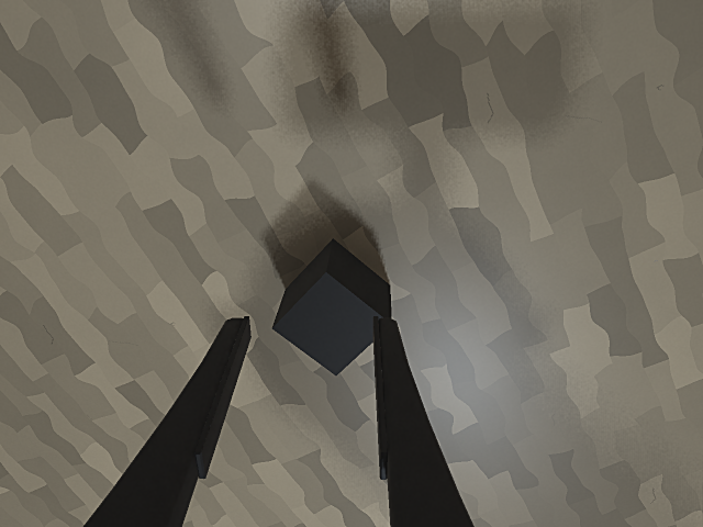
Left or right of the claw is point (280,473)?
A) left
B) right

A

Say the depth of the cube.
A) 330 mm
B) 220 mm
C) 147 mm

C

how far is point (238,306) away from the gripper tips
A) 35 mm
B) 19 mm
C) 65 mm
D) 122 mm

C

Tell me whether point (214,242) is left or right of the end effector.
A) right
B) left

B

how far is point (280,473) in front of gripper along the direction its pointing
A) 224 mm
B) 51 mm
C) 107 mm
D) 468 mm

B

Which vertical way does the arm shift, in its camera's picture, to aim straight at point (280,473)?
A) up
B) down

B

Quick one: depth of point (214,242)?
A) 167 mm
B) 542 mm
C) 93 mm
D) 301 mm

A

